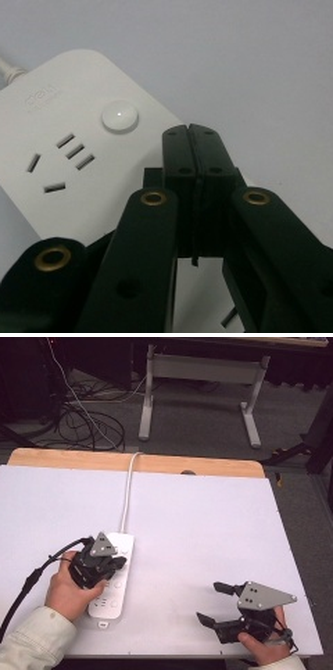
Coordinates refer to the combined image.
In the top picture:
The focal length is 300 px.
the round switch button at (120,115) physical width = 14 millimetres.
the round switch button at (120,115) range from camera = 121 millimetres.
